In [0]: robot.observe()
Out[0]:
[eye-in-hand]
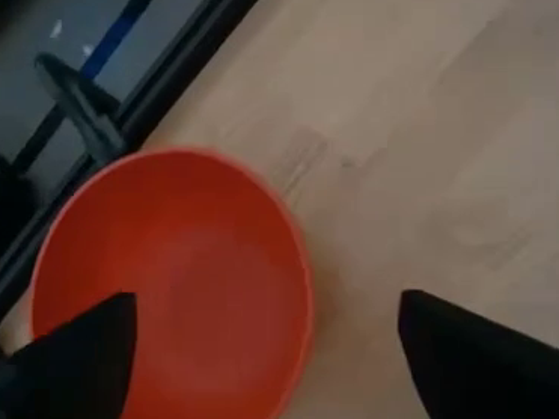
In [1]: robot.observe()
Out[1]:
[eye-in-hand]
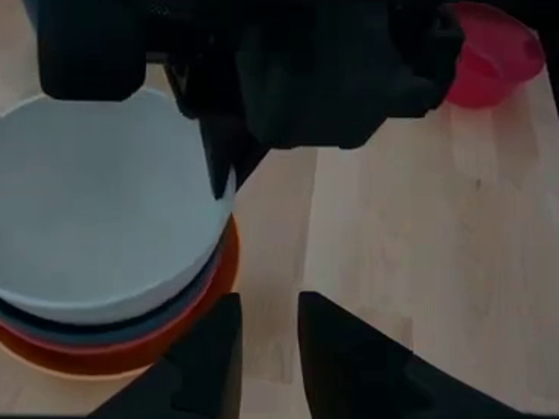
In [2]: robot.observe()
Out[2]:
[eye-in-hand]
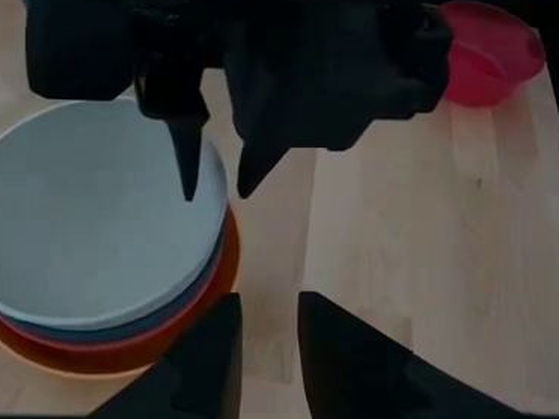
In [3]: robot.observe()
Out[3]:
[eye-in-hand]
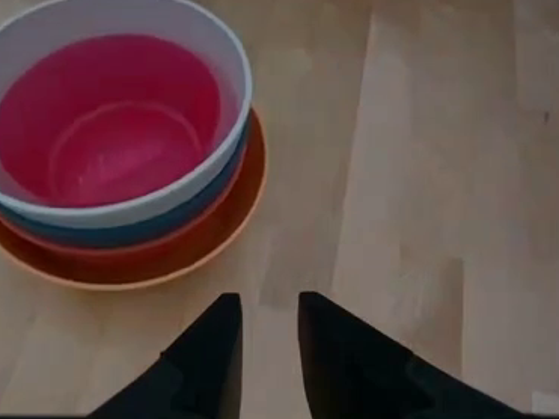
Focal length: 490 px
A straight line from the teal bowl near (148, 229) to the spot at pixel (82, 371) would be 11.5 cm long.
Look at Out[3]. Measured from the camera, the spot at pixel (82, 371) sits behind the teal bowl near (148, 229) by 5.3 cm.
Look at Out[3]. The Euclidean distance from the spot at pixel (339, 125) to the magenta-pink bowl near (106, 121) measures 18.1 cm.
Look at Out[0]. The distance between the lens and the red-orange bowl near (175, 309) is 28.9 cm.
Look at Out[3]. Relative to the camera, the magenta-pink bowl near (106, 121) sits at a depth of 29.8 cm.
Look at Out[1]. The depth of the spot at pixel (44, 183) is 28.4 cm.
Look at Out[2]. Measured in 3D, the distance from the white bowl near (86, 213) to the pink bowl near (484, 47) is 48.4 cm.
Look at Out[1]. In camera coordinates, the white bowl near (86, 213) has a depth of 29.5 cm.
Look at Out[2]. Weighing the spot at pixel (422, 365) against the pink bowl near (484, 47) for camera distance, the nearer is the spot at pixel (422, 365).
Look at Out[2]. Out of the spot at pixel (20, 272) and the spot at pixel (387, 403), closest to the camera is the spot at pixel (387, 403).
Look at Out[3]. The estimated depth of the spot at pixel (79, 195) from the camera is 28.2 cm.
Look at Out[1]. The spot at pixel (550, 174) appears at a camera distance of 50.6 cm.
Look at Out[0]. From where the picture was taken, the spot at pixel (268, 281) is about 27.6 cm away.
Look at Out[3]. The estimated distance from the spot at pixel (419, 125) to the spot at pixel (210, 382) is 37.3 cm.
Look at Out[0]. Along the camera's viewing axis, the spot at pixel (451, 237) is 25.6 cm out.
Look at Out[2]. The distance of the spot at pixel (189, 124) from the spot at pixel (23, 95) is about 29.0 cm.
